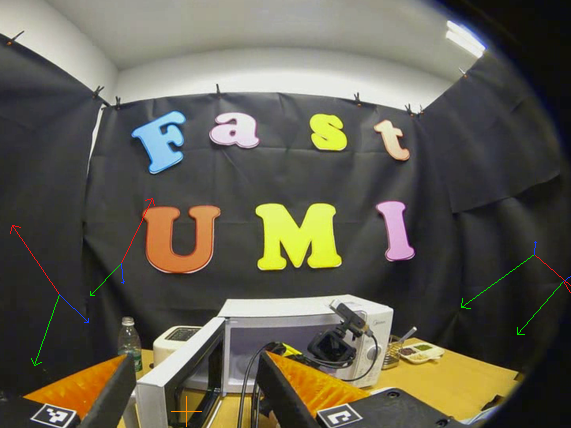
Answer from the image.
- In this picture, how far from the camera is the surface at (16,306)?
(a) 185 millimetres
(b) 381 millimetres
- (b) 381 millimetres
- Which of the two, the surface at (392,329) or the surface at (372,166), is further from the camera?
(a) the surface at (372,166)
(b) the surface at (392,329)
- (a) the surface at (372,166)
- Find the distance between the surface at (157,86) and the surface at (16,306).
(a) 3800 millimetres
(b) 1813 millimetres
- (b) 1813 millimetres
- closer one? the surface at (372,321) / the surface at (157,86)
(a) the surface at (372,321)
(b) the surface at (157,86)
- (a) the surface at (372,321)
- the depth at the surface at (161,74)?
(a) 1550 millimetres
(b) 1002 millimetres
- (a) 1550 millimetres
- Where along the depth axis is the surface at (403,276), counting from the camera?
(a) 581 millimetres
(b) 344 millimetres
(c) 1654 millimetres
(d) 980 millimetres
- (d) 980 millimetres
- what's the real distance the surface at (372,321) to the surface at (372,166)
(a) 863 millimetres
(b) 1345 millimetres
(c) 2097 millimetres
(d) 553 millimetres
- (a) 863 millimetres
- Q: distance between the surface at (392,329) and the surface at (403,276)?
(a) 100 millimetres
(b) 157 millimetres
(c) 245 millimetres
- (c) 245 millimetres
